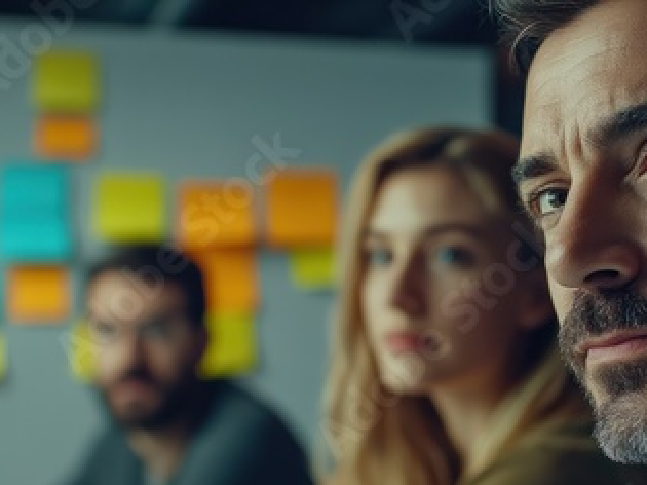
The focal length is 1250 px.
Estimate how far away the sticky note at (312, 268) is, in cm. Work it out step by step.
Opposite edges: (290, 267), (335, 267)
Actual size ≈ 4.9 cm
Size in pixels = 335 − 290 = 45 px
Depth = focal length × actual size / size in pixels = 1250 × 4.9 / 45 = 136.1 cm
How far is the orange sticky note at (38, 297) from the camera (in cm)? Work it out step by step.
Opposite edges: (6, 293), (70, 293)
Actual size ≈ 6.7 cm
Size in pixels = 70 − 6 = 64 px
Depth = focal length × actual size / size in pixels = 1250 × 6.7 / 64 = 130.9 cm
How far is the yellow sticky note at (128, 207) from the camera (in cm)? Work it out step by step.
Opposite edges: (93, 207), (165, 207)
Actual size ≈ 7.7 cm
Size in pixels = 165 − 93 = 72 px
Depth = focal length × actual size / size in pixels = 1250 × 7.7 / 72 = 133.7 cm
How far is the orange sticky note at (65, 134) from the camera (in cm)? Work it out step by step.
Opposite edges: (33, 137), (96, 137)
Actual size ≈ 6.7 cm
Size in pixels = 96 − 33 = 63 px
Depth = focal length × actual size / size in pixels = 1250 × 6.7 / 63 = 132.9 cm
